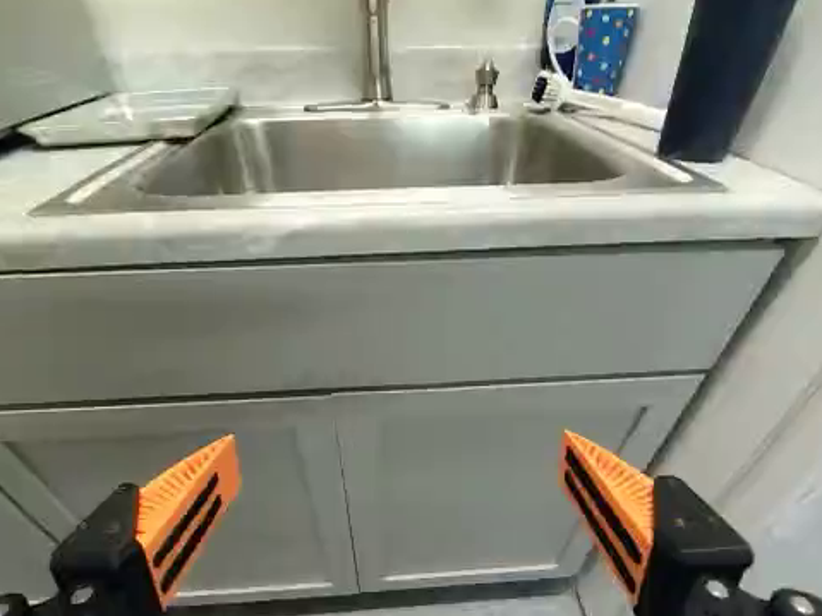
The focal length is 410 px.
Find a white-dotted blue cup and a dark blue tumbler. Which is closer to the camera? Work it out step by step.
White-dotted blue cup: pixel (603, 45), depth ≈ 63.7 cm
Dark blue tumbler: pixel (730, 64), depth ≈ 38.4 cm
Compare the depths: 38.4 < 63.7
Closer: dark blue tumbler
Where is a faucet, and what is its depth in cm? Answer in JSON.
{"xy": [374, 28], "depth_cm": 63.9}
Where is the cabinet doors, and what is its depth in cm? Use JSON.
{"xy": [517, 500], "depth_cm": 67.3}
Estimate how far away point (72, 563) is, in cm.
10.1
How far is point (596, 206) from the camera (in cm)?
35.5
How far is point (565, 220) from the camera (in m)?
0.35
